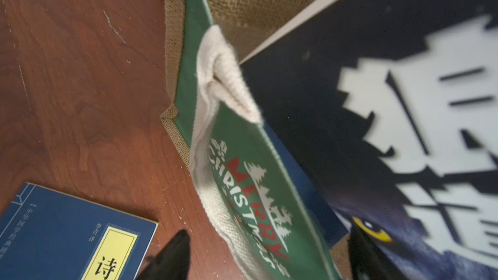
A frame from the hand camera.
- if the hand moves 3.2 cm straight ahead, does it still fall short of the book at column 63, row 247
Answer yes or no.
= Yes.
- Looking at the gripper, is the book at column 63, row 247 off to its left or its right?
= left
